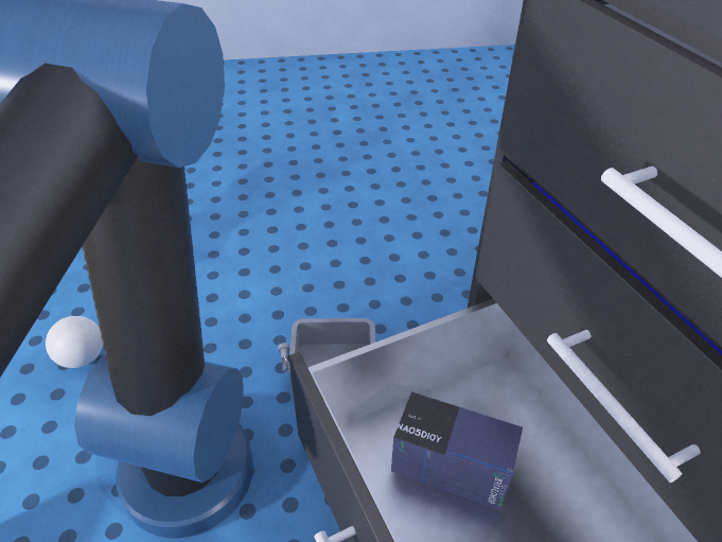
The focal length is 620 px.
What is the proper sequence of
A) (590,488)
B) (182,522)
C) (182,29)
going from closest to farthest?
1. (182,29)
2. (182,522)
3. (590,488)

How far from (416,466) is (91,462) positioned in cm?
37.4

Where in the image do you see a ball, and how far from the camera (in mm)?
(73,342), 777 mm

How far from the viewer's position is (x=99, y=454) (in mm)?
604

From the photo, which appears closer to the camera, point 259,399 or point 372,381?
point 372,381

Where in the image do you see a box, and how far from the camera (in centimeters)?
[456, 450], 63.7 centimeters

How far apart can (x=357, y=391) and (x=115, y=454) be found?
10.22 inches

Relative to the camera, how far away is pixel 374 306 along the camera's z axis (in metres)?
0.898

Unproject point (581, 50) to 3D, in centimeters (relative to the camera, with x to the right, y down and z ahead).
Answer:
(15.7, -15.7, 43.2)

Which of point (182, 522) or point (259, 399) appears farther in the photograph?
point (259, 399)

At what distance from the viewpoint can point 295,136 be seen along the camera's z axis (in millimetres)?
1217

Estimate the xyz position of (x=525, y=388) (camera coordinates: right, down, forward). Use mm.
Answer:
(208, 149, 779)

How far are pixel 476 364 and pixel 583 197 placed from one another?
0.361m

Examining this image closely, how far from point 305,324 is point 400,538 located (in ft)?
0.950

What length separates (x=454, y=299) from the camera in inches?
35.75

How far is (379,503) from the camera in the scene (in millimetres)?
674

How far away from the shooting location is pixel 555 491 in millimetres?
683

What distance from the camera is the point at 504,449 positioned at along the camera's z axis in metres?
0.638

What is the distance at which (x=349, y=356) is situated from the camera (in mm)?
661
